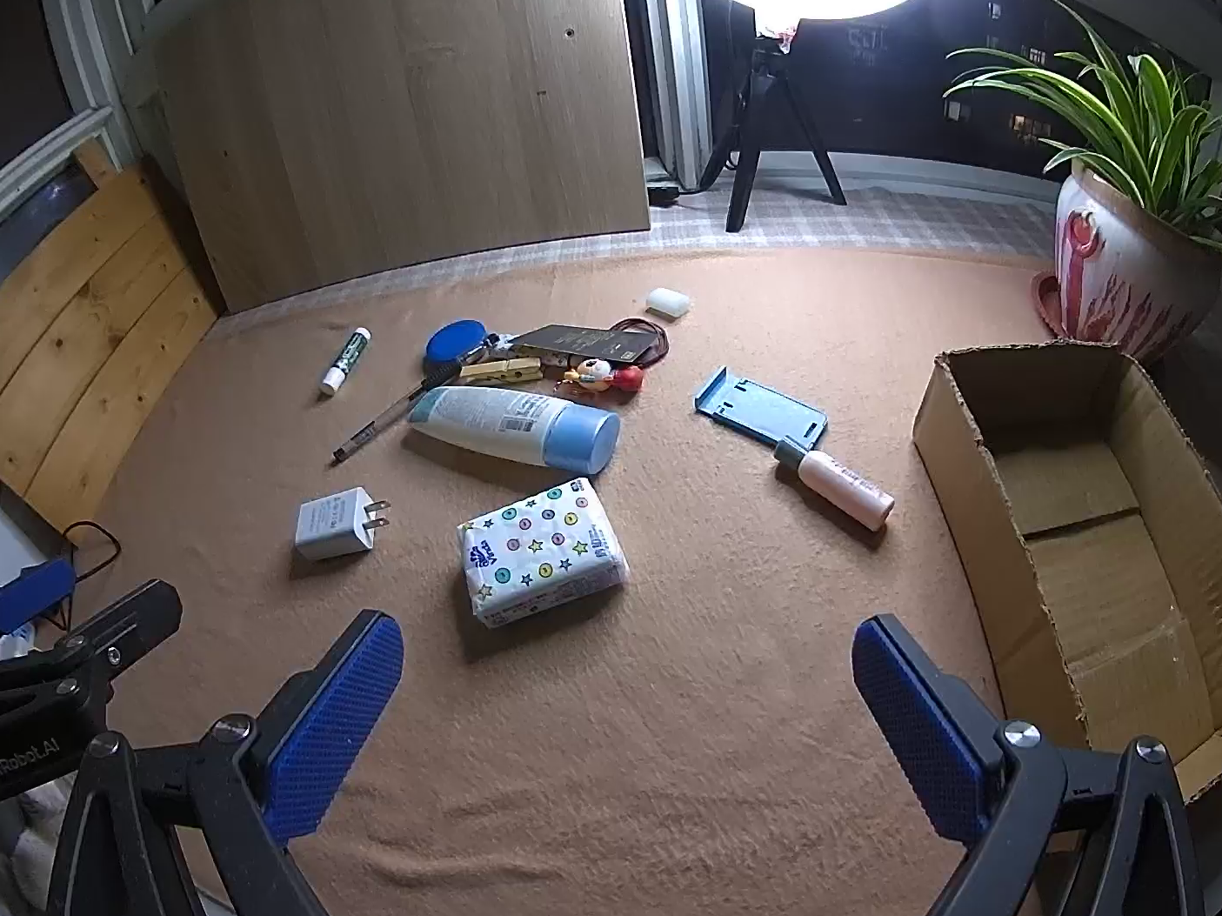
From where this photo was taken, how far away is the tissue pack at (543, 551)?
approximately 24.9 cm
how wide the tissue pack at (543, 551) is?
approximately 7.7 cm
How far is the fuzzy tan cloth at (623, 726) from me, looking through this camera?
approximately 21.9 cm
